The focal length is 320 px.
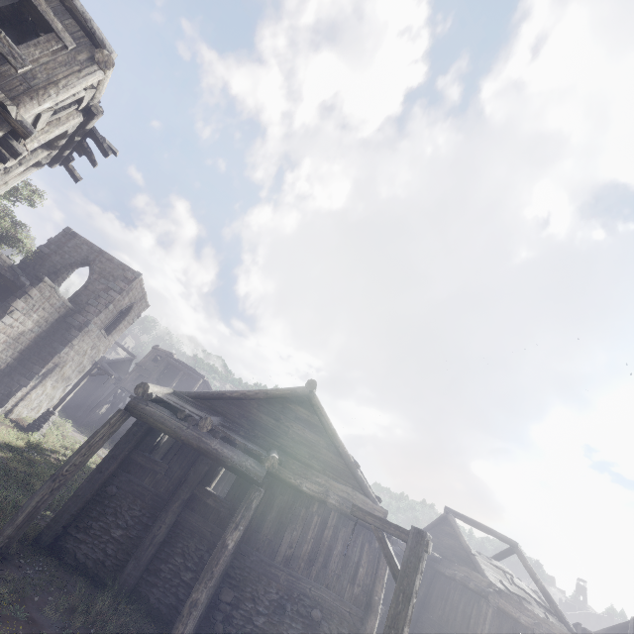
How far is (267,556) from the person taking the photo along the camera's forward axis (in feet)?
32.7

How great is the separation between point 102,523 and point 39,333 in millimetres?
14889

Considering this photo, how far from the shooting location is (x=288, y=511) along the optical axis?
420 inches

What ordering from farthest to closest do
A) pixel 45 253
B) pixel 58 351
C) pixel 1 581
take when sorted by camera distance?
pixel 45 253, pixel 58 351, pixel 1 581

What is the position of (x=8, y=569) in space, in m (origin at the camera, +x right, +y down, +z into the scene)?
(-7.18, 5.87, 7.38)

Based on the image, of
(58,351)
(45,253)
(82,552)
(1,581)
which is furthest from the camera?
(45,253)

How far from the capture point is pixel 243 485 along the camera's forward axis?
35.3ft

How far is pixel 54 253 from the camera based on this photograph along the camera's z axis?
71.4 ft

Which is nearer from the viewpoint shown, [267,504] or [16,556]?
[16,556]

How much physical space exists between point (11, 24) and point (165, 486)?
13.1m

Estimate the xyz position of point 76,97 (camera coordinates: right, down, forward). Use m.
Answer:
(-5.79, -5.29, 7.64)

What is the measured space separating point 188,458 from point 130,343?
54076 millimetres

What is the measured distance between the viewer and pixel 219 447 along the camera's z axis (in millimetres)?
9195

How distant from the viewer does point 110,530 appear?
9523 millimetres

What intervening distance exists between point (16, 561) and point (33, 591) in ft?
3.35

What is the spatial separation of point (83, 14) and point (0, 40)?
1963mm

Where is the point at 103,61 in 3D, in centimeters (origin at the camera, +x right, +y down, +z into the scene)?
(-492, -588, 730)

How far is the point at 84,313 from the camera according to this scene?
21109mm

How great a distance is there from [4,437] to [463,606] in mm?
25066

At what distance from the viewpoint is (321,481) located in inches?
444

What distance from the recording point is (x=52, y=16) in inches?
259

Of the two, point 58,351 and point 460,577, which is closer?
point 460,577

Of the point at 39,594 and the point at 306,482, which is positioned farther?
the point at 306,482
